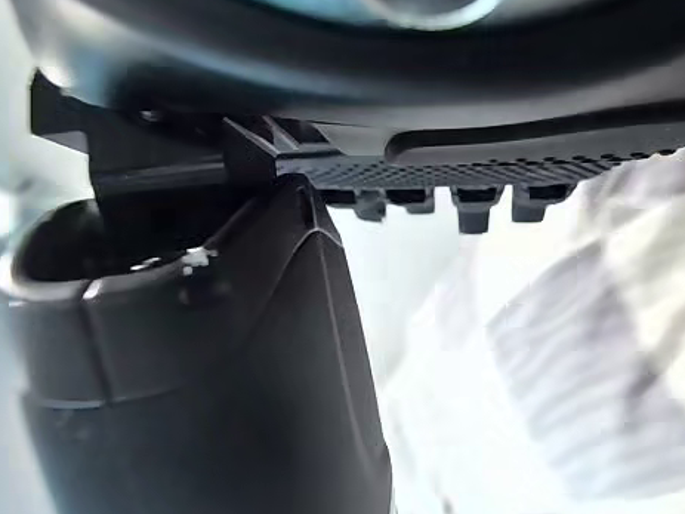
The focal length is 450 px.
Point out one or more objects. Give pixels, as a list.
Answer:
- pillow (656,320)

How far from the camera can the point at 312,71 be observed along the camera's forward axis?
0.170 ft

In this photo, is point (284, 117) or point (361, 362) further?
point (361, 362)

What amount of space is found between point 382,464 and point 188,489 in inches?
1.85

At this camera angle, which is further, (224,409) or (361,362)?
(361,362)

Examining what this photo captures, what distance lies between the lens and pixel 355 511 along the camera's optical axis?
0.079m

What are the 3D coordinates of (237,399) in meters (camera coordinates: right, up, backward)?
(-0.013, -0.018, -0.059)

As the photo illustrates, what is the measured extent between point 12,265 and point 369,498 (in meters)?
0.067

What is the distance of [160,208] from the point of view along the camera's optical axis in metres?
0.063

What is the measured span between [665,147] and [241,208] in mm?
64

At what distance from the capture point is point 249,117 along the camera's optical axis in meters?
0.062

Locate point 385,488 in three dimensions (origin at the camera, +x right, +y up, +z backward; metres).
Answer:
(0.009, -0.048, -0.094)

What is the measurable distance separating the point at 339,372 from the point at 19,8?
6.4 cm

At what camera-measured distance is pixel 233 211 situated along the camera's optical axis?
0.202 feet

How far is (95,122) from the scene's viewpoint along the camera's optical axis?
2.51 inches

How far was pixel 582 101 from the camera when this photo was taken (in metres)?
0.051

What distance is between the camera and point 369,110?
5.6 cm
